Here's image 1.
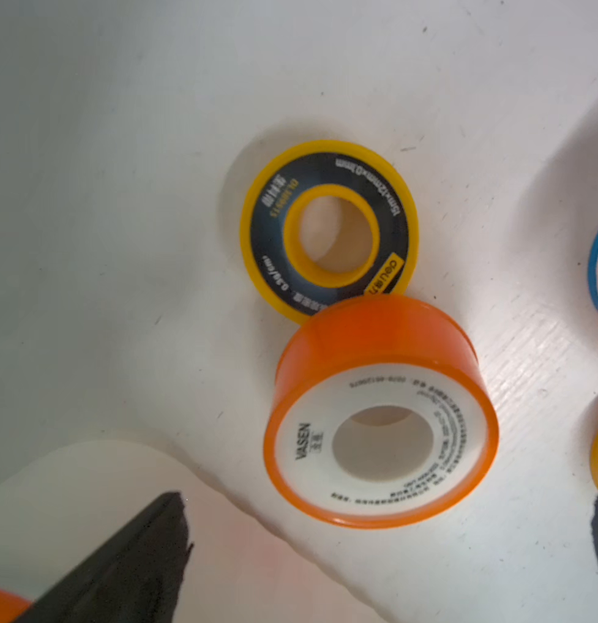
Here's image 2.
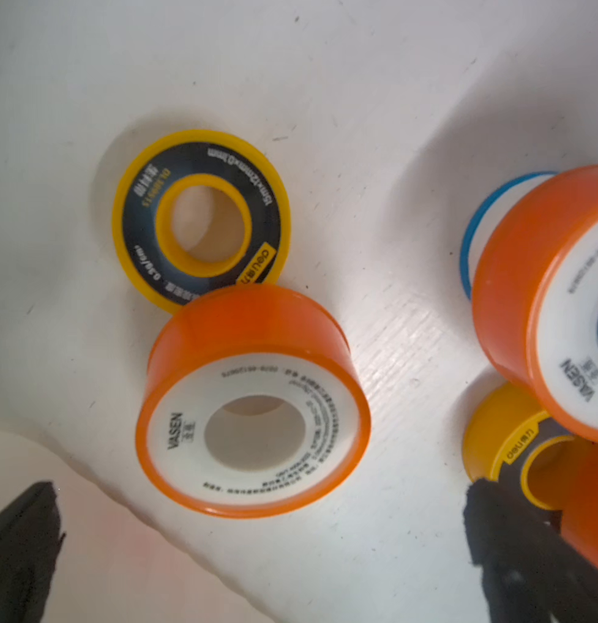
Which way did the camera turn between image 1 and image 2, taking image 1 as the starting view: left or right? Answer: right
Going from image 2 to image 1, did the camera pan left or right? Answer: left
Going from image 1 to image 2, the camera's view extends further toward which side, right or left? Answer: right
